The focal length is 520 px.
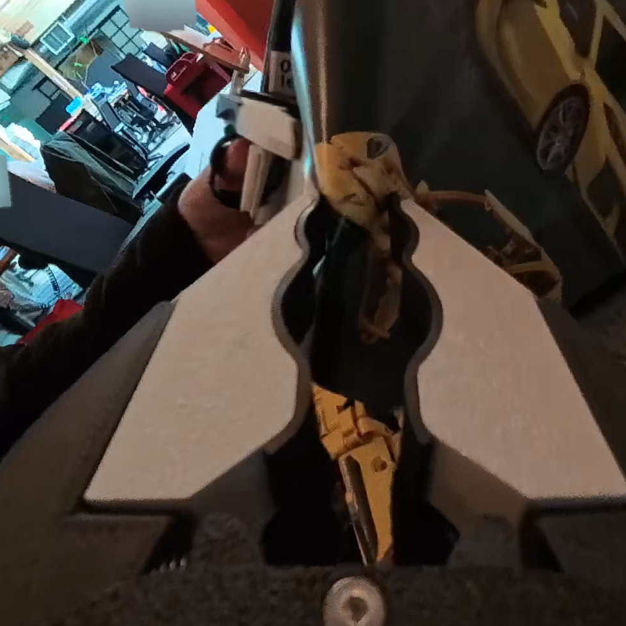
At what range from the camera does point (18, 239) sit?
1253mm

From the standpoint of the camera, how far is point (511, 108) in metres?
0.153

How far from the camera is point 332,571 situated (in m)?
0.056

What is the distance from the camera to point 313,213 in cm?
12.3

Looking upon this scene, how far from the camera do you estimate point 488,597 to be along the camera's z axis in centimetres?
5.3

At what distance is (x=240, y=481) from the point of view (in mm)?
71

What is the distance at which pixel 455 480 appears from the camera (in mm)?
70
